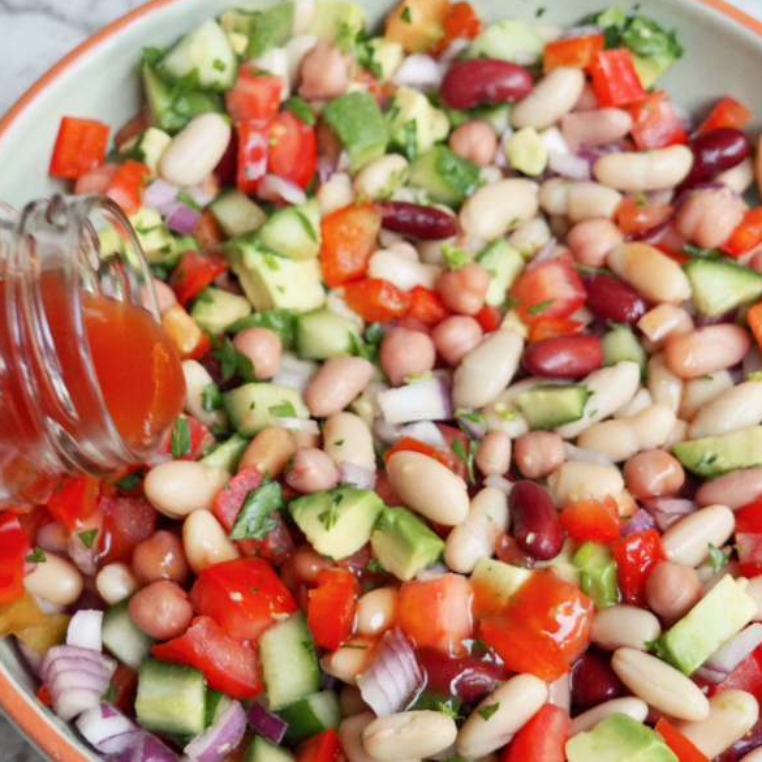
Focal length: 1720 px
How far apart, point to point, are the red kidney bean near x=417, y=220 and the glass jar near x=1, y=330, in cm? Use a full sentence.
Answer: The vector from the red kidney bean near x=417, y=220 to the glass jar near x=1, y=330 has a length of 10.4 cm.
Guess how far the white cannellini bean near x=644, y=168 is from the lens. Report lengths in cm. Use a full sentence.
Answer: In this image, the depth of the white cannellini bean near x=644, y=168 is roughly 34.4 cm.
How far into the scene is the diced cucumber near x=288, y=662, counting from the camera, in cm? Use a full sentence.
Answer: The diced cucumber near x=288, y=662 lies at roughly 29.5 cm from the camera.
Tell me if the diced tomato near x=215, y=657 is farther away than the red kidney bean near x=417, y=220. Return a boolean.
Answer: False
